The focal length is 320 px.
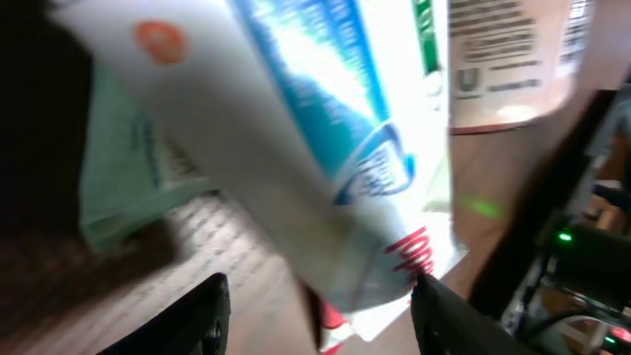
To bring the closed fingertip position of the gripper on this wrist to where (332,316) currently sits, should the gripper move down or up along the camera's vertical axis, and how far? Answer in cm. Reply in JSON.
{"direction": "down", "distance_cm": 3.2}

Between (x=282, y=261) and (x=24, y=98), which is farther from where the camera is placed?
(x=282, y=261)

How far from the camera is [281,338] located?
5.81 inches

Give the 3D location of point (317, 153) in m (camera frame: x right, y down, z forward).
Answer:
(0.000, -0.005, 0.065)

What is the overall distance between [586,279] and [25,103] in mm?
372

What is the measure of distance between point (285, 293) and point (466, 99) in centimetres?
10.6

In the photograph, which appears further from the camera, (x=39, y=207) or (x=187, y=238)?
(x=187, y=238)

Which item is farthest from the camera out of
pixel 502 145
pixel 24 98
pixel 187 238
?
pixel 502 145

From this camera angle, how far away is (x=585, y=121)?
13.92 inches

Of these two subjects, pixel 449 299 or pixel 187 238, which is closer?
pixel 449 299

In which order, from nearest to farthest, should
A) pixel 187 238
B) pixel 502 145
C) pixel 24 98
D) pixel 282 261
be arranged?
pixel 24 98 → pixel 187 238 → pixel 282 261 → pixel 502 145

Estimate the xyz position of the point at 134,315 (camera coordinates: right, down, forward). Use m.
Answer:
(-0.058, 0.043, 0.100)

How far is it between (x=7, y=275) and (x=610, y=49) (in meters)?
0.504

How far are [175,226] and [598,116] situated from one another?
44.0 centimetres

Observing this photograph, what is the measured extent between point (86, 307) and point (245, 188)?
2.55 inches

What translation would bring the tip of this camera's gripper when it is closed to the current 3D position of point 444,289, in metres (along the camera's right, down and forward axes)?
(0.033, -0.006, -0.015)

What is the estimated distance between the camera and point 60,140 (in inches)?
3.00

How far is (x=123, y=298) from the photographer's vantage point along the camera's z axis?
0.096 metres

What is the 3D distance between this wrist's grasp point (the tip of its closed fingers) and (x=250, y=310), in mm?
49

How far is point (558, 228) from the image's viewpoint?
28.8cm

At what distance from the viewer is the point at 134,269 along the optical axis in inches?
3.77

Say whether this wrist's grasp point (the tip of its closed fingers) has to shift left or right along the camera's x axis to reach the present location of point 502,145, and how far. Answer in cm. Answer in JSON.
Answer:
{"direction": "right", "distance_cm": 13.9}

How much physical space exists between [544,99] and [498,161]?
175mm

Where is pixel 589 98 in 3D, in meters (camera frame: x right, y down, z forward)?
(0.298, -0.088, 0.347)

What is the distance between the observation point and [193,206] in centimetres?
10.2

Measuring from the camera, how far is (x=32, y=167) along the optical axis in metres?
0.074

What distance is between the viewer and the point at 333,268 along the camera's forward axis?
85mm
